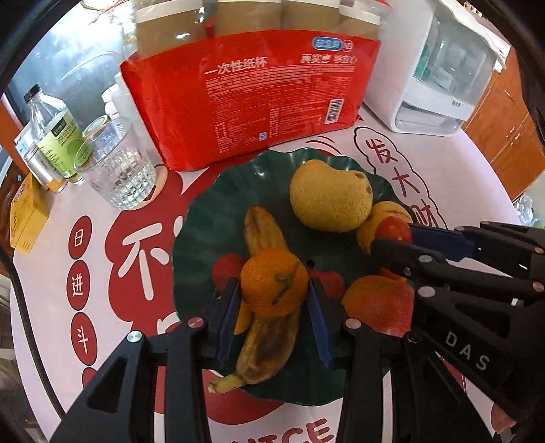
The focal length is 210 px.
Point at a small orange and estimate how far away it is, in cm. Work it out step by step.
Location: (273, 277)
Edges: (240, 282), (308, 282)
Apparent size = 308 − 240 = 68 px
Physical size ≈ 3.6 cm
Depth = focal length × physical size / apparent size = 210 × 3.6 / 68 = 11.1 cm
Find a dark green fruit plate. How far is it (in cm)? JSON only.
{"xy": [211, 232], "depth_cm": 18.2}
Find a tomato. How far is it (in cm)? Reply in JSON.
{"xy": [392, 228], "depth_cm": 11.9}
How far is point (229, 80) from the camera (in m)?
0.14
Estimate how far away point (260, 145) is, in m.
0.23
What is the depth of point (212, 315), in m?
0.08
